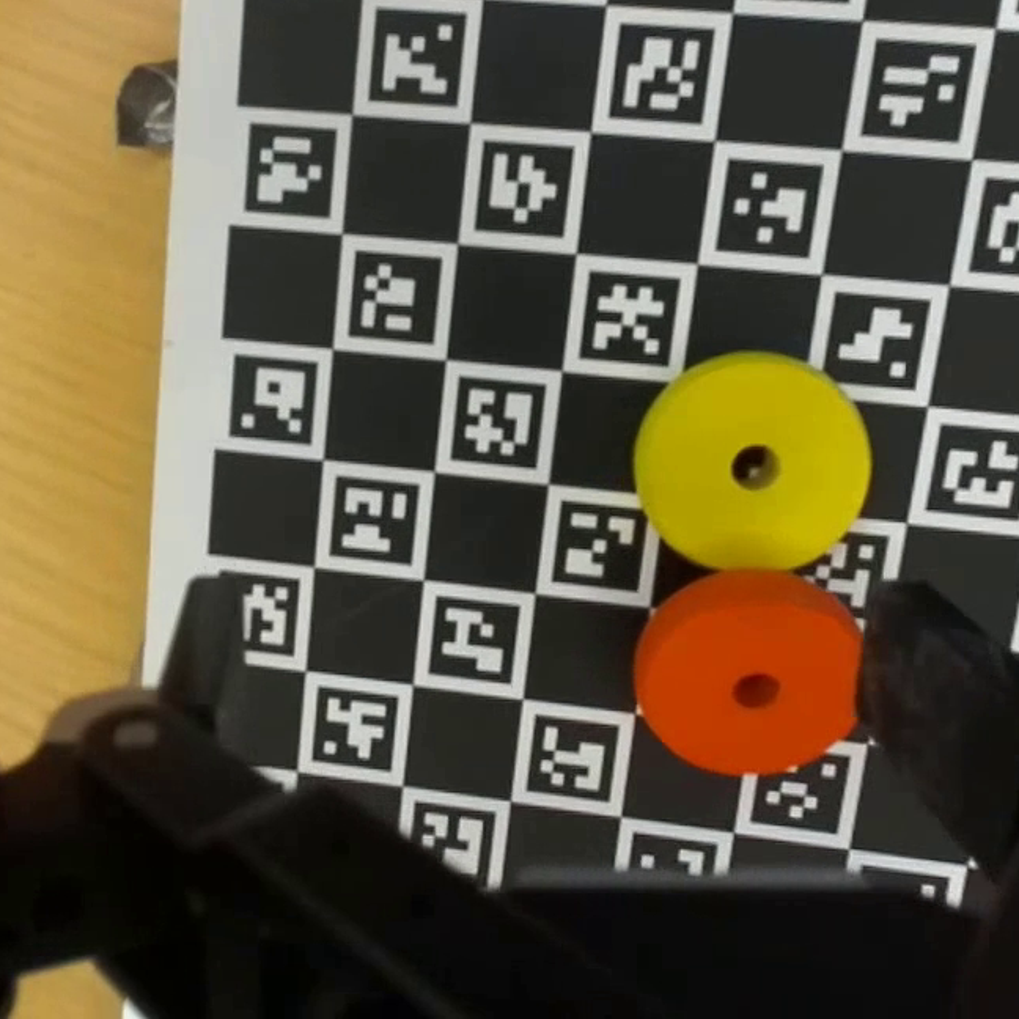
Looking at the picture, what's the actual width of the yellow disc at (750, 442) in meters? A rough figure will do. Reply in plain English.
=> The real width of the yellow disc at (750, 442) is roughly 0.04 m.
Work out how far the yellow disc at (750, 442) is from the orange disc at (750, 639). Use meters. A rough figure will do. Reply in plain English.
=> The distance of the yellow disc at (750, 442) from the orange disc at (750, 639) is about 0.03 m.
In this picture, how far from the camera is the orange disc at (750, 639) in meters? A rough figure will do. Reply in plain English.
=> The camera sees the orange disc at (750, 639) at a depth of 0.18 m.
